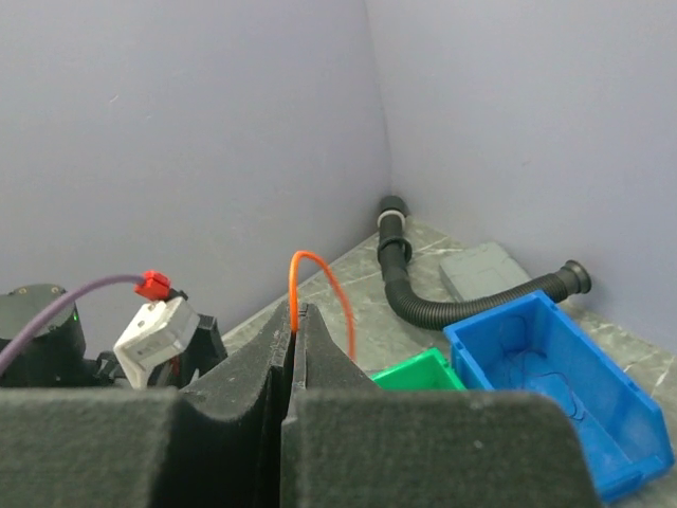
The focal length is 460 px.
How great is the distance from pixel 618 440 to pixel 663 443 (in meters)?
0.076

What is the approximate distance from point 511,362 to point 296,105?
54.3 cm

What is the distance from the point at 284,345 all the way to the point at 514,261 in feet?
2.496

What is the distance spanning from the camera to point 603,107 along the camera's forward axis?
575 millimetres

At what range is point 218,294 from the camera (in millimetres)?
856

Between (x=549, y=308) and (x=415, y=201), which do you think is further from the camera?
(x=415, y=201)

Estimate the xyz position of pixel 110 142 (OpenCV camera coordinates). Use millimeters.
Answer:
(-321, -157, 625)

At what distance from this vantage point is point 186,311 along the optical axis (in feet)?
1.068

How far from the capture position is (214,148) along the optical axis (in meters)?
0.727

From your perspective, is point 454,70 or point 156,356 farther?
point 454,70

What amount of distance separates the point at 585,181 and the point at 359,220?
47.4cm

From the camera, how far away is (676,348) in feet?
2.181

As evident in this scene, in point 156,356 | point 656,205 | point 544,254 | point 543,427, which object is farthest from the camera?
point 544,254

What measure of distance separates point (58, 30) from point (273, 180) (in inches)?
15.40

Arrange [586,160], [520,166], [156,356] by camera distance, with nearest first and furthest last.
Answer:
[156,356] < [586,160] < [520,166]

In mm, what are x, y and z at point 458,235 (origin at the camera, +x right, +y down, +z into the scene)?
(238, -37, 930)

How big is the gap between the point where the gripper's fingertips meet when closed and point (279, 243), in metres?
0.758

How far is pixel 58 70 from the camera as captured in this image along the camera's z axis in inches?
21.68

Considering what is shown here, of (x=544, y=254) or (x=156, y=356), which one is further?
(x=544, y=254)

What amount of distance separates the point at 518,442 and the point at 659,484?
690 millimetres

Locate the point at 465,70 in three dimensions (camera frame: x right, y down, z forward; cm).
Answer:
(19.4, -28.1, 70.9)

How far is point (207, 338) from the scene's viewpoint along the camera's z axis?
1.306ft

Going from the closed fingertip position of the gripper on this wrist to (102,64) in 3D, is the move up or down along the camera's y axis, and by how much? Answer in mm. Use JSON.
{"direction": "up", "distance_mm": 266}

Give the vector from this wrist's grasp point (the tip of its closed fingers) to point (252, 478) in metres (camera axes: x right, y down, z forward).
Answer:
(0.003, 0.010, -0.092)

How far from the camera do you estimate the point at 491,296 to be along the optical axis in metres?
0.699

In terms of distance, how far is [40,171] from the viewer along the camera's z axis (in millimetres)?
585

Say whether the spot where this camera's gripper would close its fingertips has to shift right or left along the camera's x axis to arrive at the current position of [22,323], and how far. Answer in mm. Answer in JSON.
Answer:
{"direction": "left", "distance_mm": 202}
